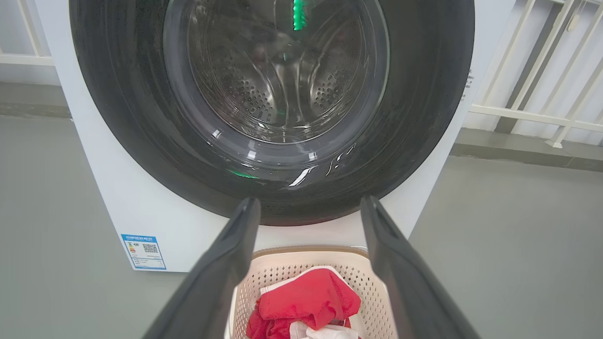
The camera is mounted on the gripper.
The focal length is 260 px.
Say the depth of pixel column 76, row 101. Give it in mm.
333 mm
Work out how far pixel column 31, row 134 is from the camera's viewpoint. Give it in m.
0.864 m
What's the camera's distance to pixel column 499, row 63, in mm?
1092 mm
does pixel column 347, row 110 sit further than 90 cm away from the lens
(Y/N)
N
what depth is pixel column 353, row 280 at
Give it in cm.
52.7 cm
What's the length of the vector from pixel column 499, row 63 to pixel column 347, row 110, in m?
1.140 m
